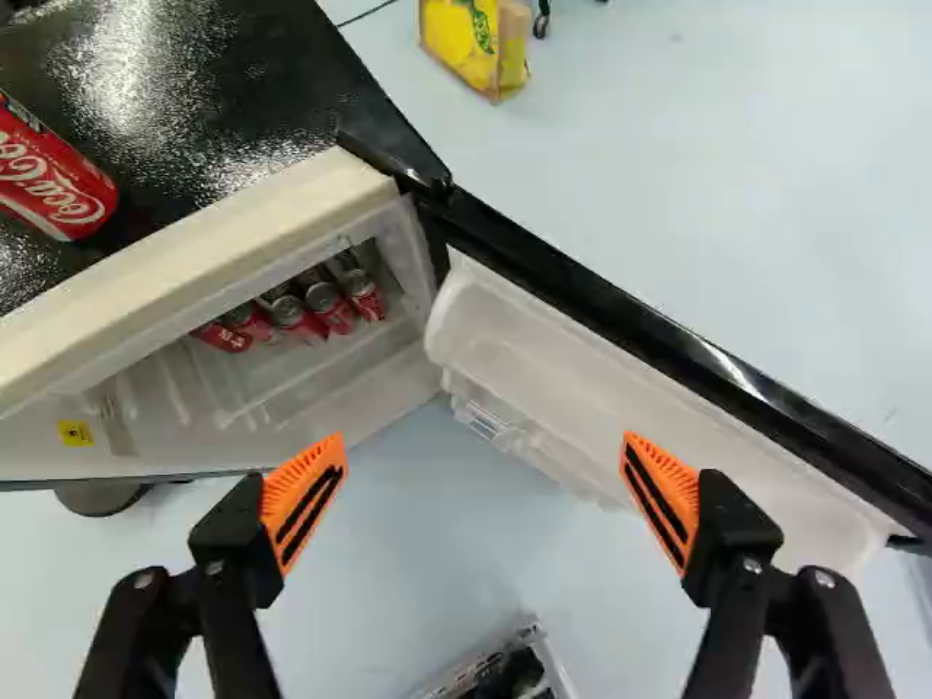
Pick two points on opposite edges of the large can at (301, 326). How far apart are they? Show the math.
Real size ≈ 9.3 cm
Edges: (276, 300), (317, 343)
Apparent size = √((317 − 276)² + (343 − 300)²) = 59 px
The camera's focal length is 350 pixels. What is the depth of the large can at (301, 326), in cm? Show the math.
Depth = focal length × real size / apparent size = 350 × 9.3 / 59 = 55.2 cm
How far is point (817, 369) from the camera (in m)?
1.066
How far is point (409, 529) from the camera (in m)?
0.911
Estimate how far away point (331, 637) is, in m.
0.842
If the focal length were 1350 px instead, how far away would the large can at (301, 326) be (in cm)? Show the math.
Depth = focal length × real size / apparent size = 1350 × 9.3 / 59 = 212.8 cm
